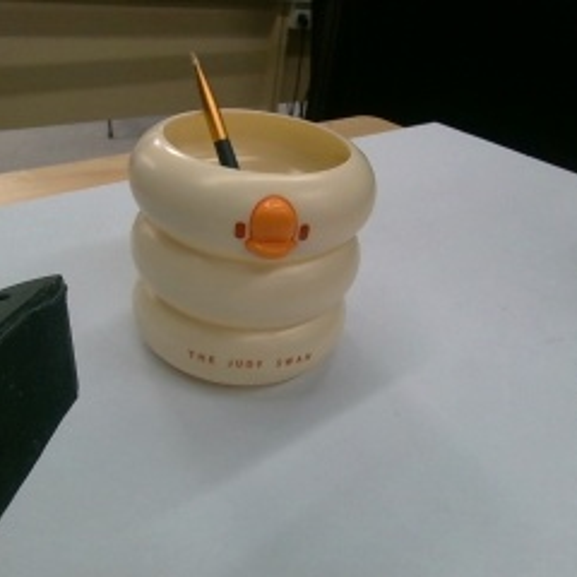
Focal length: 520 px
Would the orange bill-shaped knob turn out too wide for fingers spreading to 1.5 in? Yes or no?
Answer: no
Imagine sliding the holder at column 248, row 256 to where the orange bill-shaped knob at column 272, row 222 is: how far left/right, up/down and forward/back does it go, by the camera's axes? Give it in inches. Count right and up and forward as positive.
Answer: [0.3, 0.4, -0.4]
